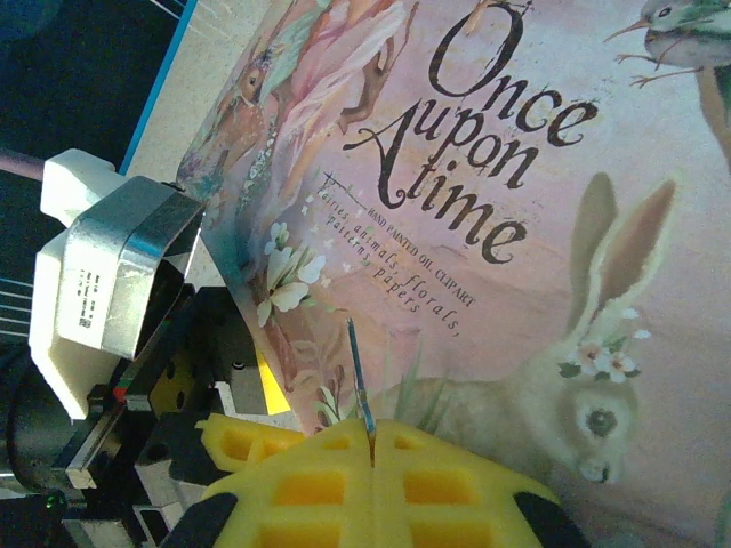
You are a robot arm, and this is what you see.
depth check: point 268,145 vs the thin silvery key at 358,378, which is farther point 268,145
Quick one: point 162,58 or point 233,290, which is farther out from the camera? point 162,58
How far away from the viewer does point 199,45 sit, in inches? Digits only. 20.8
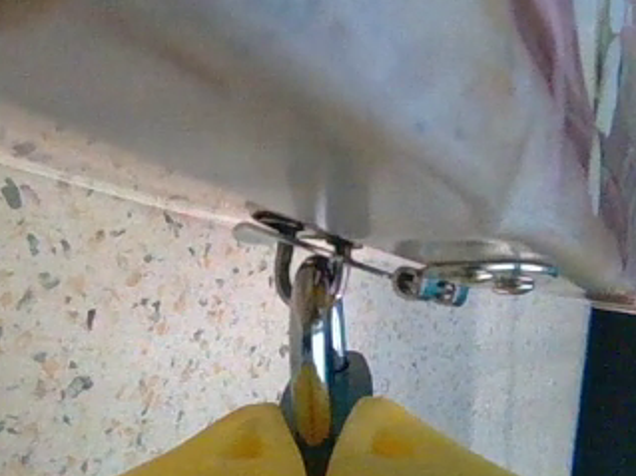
depth check: point 409,383 vs point 423,162, which is farther point 409,383
Quick one: point 505,116 or point 62,349, which is farther out from the camera? point 62,349
How far away from the viewer does point 361,419 sit, in inches? Digits only. 3.4
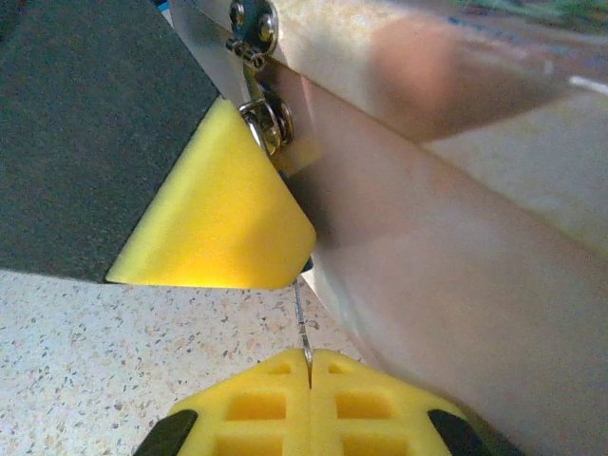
depth check: the clasp at 267,118 vs point 41,428, which is farther point 41,428
Quick one: point 28,98 or point 139,294, which is farther out from the camera? point 139,294
How far away from the viewer does point 206,162 sit, in inches? Digits only. 2.4
